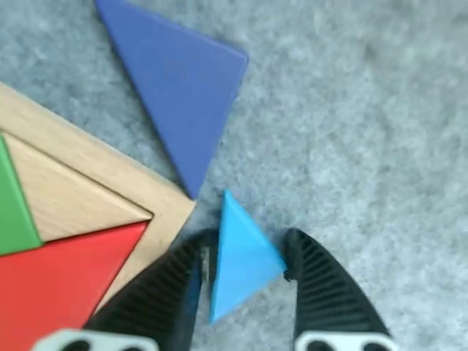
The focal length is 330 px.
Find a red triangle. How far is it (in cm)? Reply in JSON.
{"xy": [54, 284], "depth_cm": 10.7}
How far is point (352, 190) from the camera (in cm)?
11.8
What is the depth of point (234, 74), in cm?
9.7
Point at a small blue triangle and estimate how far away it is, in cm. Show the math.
Position in the image: (251, 261)
Edge pixels: (218, 256), (284, 264)
Size in pixels = √((284 − 218)² + (264 − 256)²) = 66 px
Real size ≈ 2.3 cm
Distance from the camera = focal length × real size / size in pixels = 330 × 2.3 / 66 = 11.5 cm
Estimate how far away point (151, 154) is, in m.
0.109
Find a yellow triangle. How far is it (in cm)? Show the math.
Position in the image: (69, 204)
Edge pixels: (42, 240), (79, 173)
Size in pixels = √((79 − 42)² + (240 − 173)²) = 77 px
Real size ≈ 2.4 cm
Distance from the camera = focal length × real size / size in pixels = 330 × 2.4 / 77 = 10.3 cm
